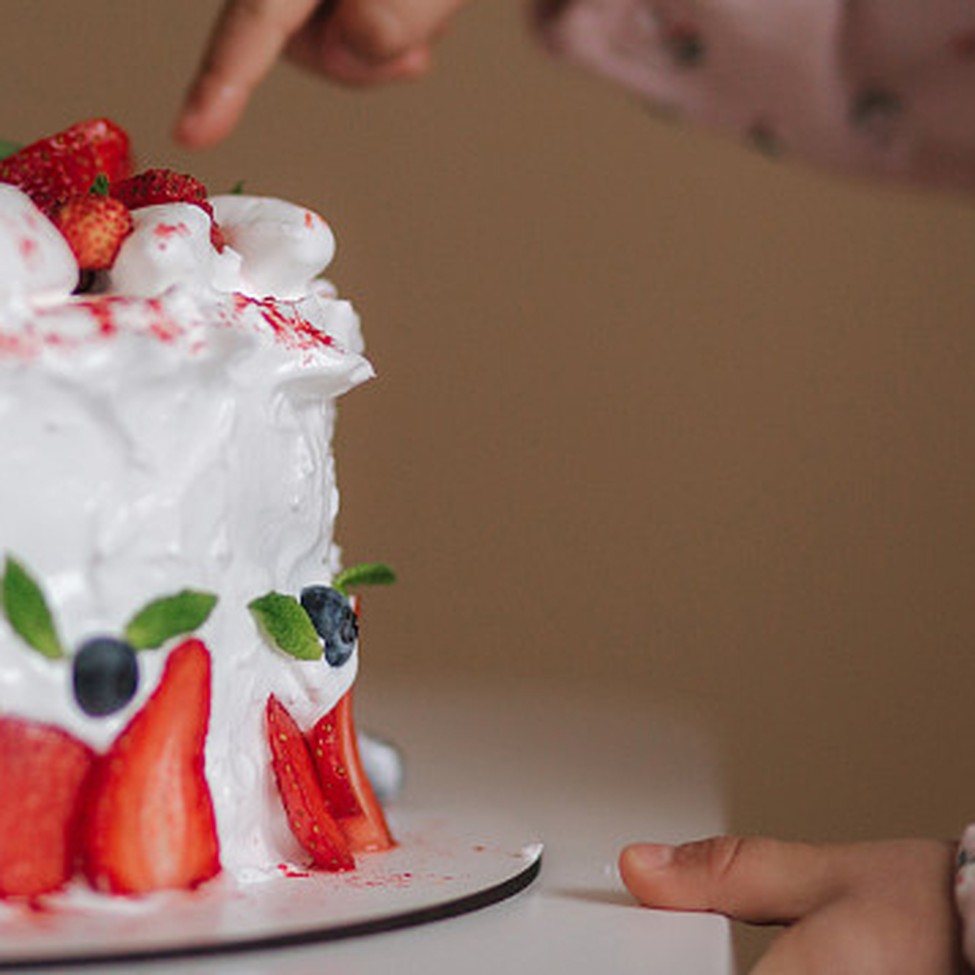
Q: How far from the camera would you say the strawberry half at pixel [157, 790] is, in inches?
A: Roughly 21 in.
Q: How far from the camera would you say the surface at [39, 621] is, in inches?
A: Roughly 21 in.
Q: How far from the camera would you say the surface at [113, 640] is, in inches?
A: Roughly 21 in.
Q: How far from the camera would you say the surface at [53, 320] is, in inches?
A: Roughly 21 in.
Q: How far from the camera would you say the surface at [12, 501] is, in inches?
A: Roughly 21 in.
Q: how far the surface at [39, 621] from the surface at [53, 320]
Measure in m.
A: Close to 0.05 m.
